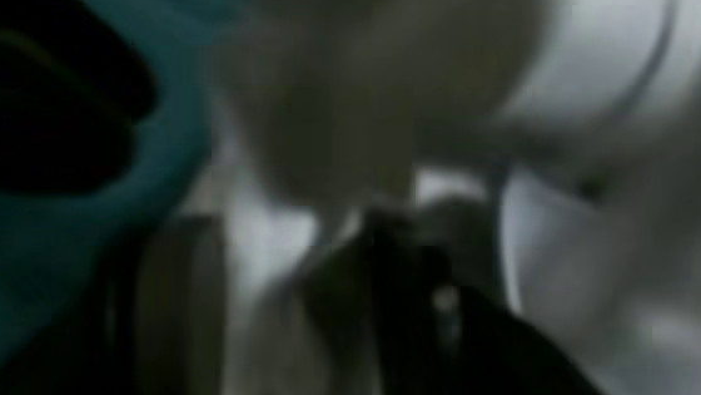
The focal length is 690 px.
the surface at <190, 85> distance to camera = 25.2 cm
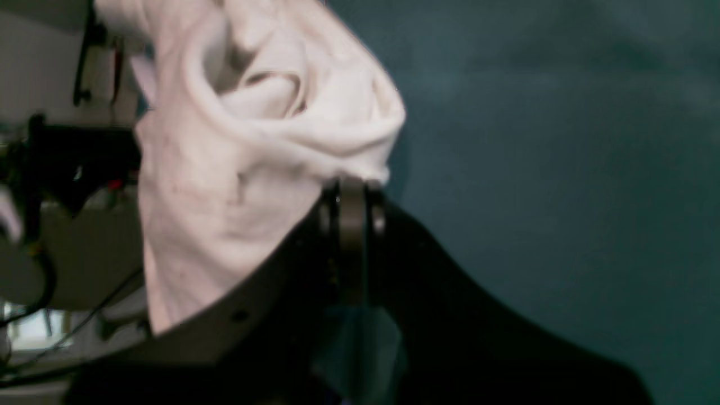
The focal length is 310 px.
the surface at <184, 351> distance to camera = 4.9 cm
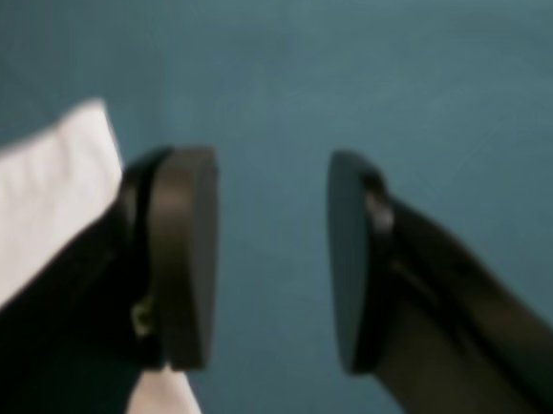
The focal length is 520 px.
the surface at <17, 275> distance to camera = 22.1 cm
